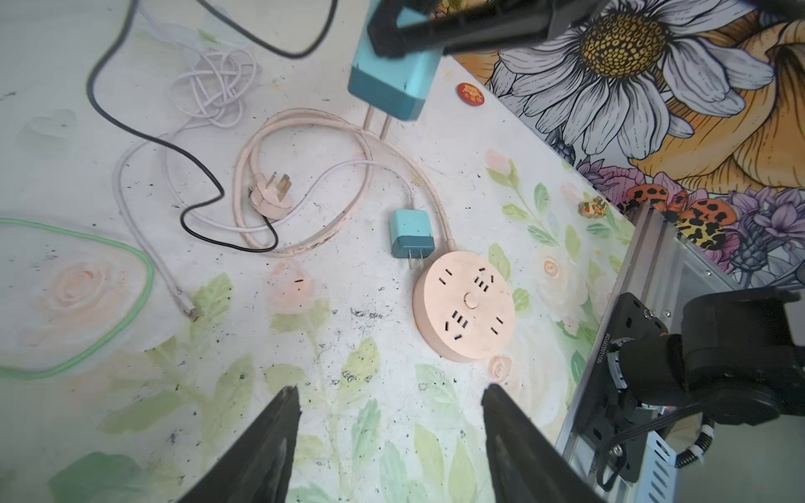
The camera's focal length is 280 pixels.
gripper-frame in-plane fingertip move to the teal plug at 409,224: Right 0.021 meters, down 0.030 meters
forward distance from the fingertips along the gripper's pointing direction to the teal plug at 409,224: 0.212 meters
